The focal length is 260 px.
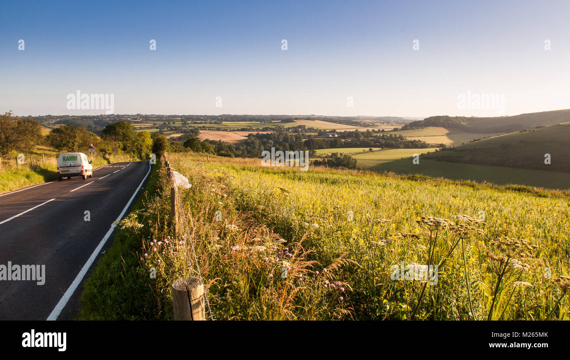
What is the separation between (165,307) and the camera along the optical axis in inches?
127

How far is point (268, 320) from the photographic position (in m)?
2.83

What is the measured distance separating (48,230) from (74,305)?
461cm

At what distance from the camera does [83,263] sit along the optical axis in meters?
5.18

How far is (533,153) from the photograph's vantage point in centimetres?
4397

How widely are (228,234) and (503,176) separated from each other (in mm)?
42046

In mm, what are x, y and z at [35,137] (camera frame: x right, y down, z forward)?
(-37770, -6445, 38906)

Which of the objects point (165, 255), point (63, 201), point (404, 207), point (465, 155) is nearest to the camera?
point (165, 255)

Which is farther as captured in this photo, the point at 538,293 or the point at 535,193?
the point at 535,193

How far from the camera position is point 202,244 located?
4.52 meters

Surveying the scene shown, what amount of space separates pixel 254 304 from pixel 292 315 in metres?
0.47

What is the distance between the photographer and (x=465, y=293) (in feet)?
10.0

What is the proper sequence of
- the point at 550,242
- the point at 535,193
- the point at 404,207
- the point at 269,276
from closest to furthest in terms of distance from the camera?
the point at 269,276, the point at 550,242, the point at 404,207, the point at 535,193

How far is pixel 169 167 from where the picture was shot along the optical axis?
40.5 ft

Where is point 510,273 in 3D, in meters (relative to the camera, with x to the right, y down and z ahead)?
(3.37, 1.40, 3.84)

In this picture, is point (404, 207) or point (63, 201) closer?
point (404, 207)

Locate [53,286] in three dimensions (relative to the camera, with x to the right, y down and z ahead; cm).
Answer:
(-393, 180, 436)

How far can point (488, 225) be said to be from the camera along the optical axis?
261 inches

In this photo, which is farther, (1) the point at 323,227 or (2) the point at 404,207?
(2) the point at 404,207

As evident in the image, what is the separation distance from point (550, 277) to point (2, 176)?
2170 cm

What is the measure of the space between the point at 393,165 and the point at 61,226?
46.8 metres

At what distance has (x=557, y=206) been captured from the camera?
10.2 m
